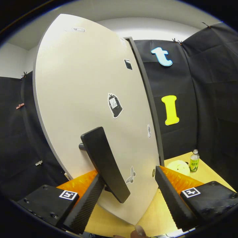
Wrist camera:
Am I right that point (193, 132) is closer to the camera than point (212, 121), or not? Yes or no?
No.

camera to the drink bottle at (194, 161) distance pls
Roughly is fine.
0.51 m.

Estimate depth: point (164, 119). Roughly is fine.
0.91 m.

